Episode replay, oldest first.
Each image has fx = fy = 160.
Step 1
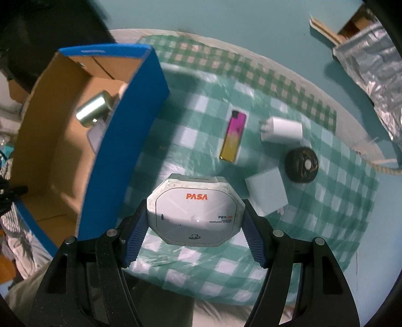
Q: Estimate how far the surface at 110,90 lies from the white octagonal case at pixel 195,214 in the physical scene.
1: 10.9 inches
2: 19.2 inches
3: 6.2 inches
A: 1
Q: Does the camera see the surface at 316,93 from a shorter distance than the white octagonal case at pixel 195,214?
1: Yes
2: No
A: 2
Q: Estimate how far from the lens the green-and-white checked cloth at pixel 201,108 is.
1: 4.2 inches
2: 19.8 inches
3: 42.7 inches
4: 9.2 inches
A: 4
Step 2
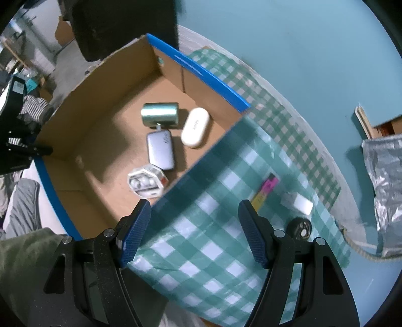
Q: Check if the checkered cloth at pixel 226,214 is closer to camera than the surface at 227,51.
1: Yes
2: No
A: 1
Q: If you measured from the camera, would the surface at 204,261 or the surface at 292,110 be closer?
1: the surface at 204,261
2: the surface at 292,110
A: 1
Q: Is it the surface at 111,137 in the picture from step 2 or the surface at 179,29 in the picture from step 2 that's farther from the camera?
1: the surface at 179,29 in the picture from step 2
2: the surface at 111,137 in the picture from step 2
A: 1
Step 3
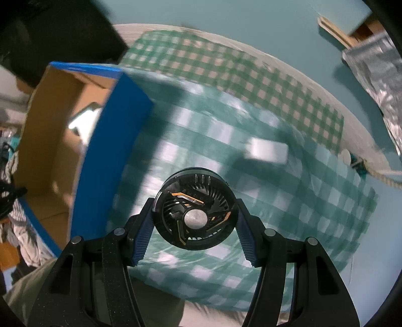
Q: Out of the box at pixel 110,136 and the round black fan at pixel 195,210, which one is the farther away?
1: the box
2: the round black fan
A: 1
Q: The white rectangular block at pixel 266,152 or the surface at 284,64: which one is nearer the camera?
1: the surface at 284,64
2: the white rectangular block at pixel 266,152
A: 2
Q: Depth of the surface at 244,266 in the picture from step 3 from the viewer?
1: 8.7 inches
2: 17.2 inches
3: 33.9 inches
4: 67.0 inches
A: 1
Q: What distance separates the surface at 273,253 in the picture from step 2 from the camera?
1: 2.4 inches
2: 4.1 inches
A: 1
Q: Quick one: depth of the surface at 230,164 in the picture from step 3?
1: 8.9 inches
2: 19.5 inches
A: 1
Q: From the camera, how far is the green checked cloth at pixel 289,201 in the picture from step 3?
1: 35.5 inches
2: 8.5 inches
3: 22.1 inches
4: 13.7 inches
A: 2
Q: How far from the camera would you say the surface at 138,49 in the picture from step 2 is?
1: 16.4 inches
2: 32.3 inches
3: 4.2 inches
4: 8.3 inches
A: 4
